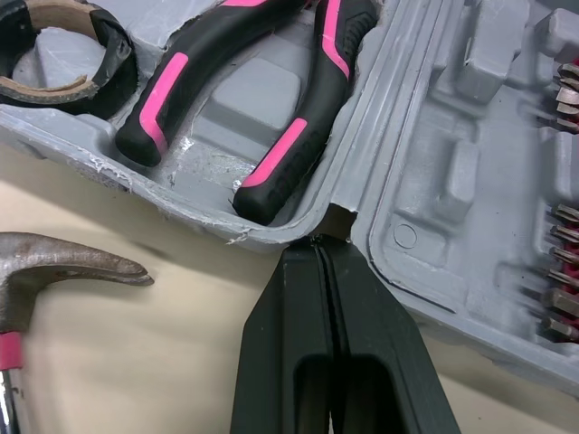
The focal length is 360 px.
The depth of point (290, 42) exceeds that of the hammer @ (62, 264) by 0.035 m.
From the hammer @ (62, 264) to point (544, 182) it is 0.150 m.
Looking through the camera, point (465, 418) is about 0.097 m away.
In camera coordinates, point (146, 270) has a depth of 0.099 m.
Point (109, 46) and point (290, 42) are 0.059 m apart.
